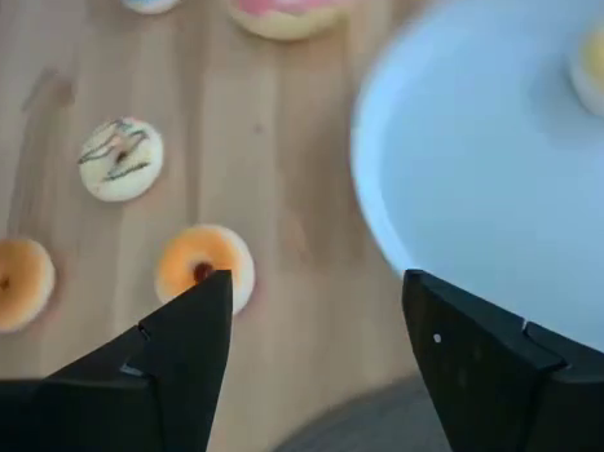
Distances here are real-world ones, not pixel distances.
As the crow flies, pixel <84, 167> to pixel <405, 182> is 17.0 centimetres.
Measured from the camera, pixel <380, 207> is 19.0 centimetres away.
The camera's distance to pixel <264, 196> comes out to 21.7 centimetres.
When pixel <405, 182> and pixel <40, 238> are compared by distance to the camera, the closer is pixel <405, 182>.
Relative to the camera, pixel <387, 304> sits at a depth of 19.4 centimetres.
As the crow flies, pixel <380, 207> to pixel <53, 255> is 18.1 centimetres.
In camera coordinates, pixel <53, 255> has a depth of 23.0 centimetres.
